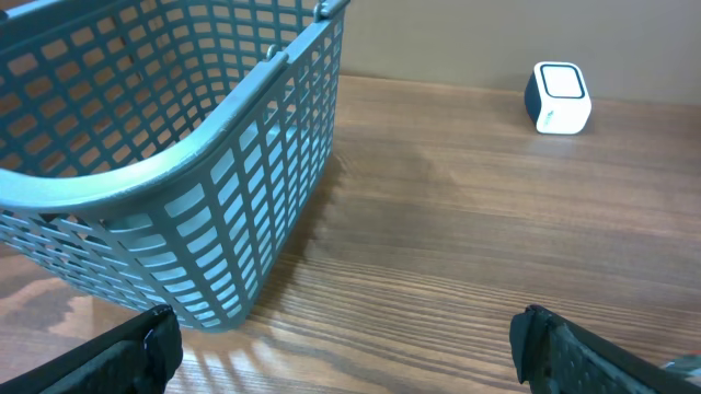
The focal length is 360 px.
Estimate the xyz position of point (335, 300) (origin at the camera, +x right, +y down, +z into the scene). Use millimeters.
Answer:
(-19, 124, 428)

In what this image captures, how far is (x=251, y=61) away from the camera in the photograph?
0.52 metres

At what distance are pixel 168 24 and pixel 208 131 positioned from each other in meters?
0.35

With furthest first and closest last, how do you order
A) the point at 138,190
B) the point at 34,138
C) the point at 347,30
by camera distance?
the point at 347,30, the point at 34,138, the point at 138,190

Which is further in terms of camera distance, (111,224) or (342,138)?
(342,138)

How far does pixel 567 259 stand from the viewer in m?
0.47

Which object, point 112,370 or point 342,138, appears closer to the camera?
point 112,370

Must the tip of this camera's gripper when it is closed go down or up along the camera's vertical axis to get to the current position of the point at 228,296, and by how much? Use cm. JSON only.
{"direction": "down", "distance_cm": 5.8}

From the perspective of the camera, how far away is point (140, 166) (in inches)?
7.03

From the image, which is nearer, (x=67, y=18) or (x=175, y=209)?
(x=175, y=209)

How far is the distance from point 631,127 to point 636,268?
0.36m

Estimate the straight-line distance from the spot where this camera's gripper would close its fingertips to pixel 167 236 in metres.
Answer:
0.17

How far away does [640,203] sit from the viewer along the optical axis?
54.3 cm

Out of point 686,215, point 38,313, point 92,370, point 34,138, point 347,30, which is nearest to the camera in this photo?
point 92,370

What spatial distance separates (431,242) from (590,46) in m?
0.55

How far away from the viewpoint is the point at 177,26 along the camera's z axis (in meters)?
0.46

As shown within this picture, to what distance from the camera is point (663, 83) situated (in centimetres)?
71.9

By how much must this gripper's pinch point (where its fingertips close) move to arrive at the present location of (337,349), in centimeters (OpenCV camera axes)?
(-1.4, 13.2, 29.2)

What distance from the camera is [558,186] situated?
567mm

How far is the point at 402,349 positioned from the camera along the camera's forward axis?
387mm

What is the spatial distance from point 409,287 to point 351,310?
0.256 ft

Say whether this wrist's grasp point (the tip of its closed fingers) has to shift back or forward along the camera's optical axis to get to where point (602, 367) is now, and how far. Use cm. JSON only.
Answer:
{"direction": "back", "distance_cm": 3.0}

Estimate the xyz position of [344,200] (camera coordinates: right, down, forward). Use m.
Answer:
(-0.011, 0.005, 0.541)

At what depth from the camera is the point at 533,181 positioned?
1.891 ft

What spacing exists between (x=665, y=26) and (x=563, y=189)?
1.293 feet

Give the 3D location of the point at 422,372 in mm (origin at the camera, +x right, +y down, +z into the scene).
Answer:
(74, 184, 371)

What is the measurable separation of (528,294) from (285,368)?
29.9 cm
